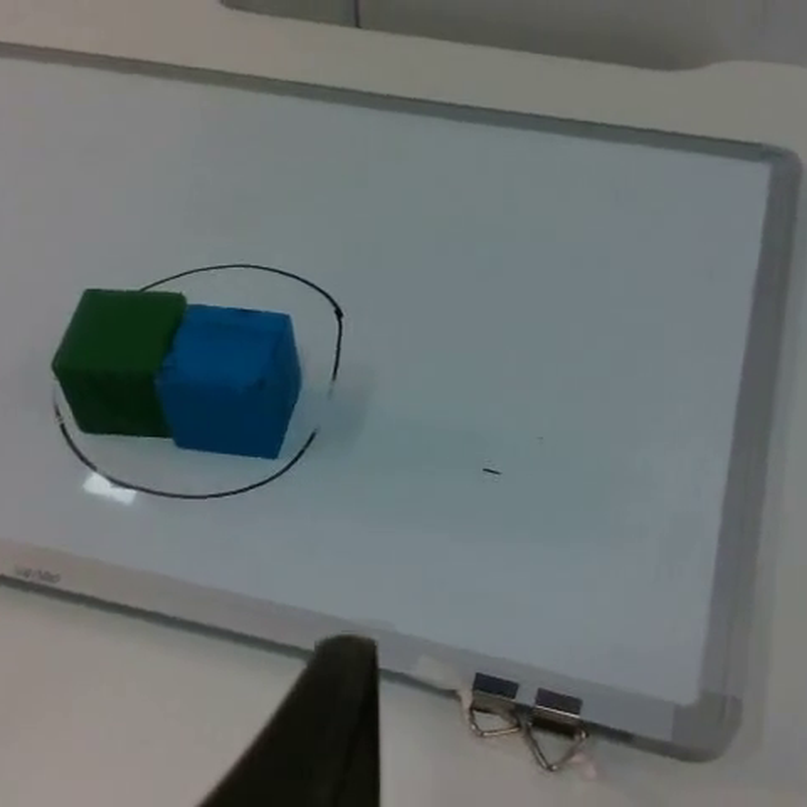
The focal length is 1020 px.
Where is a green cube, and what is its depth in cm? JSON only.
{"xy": [115, 358], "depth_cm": 46.2}
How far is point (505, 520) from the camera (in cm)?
45.9
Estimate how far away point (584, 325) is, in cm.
53.7
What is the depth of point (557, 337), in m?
0.532
